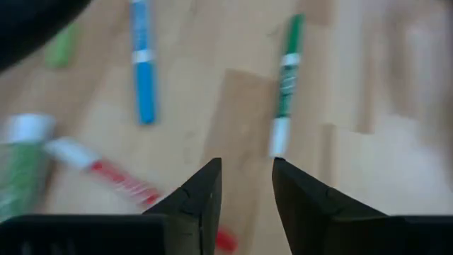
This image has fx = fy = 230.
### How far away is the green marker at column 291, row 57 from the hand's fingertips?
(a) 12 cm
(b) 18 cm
(a) 12 cm

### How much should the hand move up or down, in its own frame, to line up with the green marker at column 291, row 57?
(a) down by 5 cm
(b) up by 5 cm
(b) up by 5 cm

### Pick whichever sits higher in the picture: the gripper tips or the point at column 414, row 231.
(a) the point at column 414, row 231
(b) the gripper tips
(b) the gripper tips

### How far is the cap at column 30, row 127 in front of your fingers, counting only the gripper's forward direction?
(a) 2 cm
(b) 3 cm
(b) 3 cm

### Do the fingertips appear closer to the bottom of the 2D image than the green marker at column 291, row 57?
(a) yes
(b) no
(a) yes

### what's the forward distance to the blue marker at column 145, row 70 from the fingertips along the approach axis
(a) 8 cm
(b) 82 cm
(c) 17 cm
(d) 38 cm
(a) 8 cm

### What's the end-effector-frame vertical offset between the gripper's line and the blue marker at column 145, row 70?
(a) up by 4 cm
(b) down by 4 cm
(a) up by 4 cm

